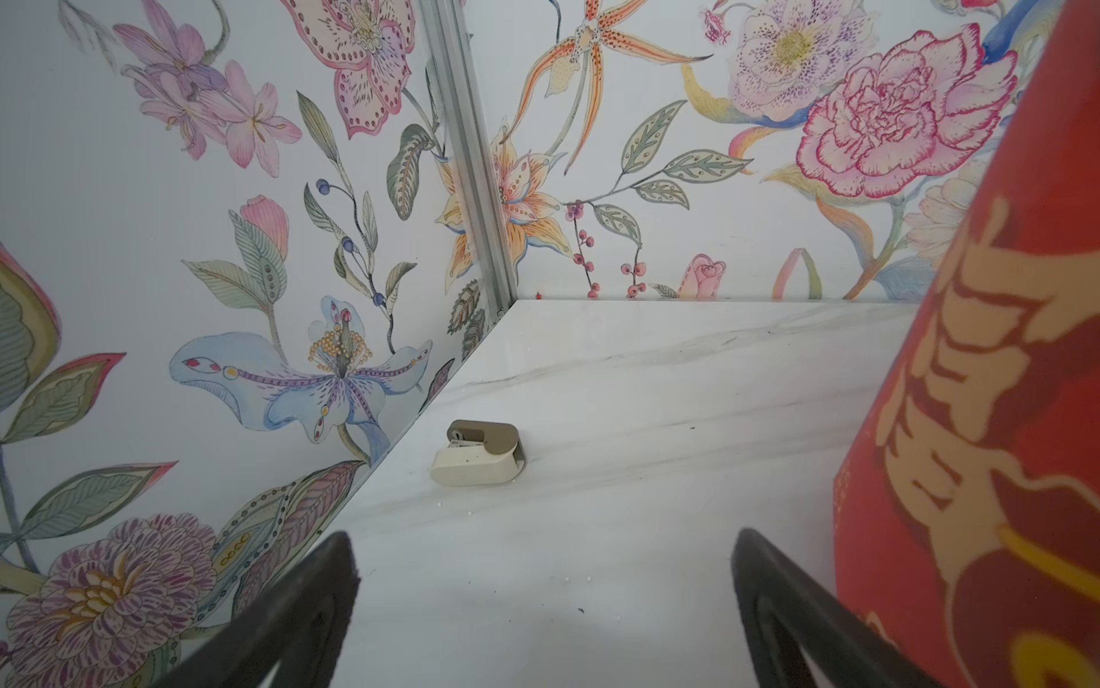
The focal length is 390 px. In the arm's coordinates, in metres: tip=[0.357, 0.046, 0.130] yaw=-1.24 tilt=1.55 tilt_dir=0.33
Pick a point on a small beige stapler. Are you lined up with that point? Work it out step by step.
Small beige stapler: at (483, 454)
Going straight down, the gripper lands: below the picture
Offset right in the picture ≈ -0.058 m
Offset up in the picture ≈ 0.143 m
Picture right, in the arm's axes = (cos(yaw), sin(yaw)) = (cos(-1.24), sin(-1.24)) = (0.325, -0.946)
Picture up, in the arm's axes = (-sin(yaw), cos(yaw)) = (0.946, 0.325)
Move = offset right · picture right + offset up · picture up = -0.058 · (0.325, -0.946) + 0.143 · (0.946, 0.325) = (0.116, 0.101) m
New position = tip + move = (0.357, 0.046) + (0.116, 0.101) = (0.473, 0.147) m
Distance to move = √(0.116² + 0.101²) = 0.154 m
Lined up (within 0.02 m)? 0.154 ≥ 0.02, so no
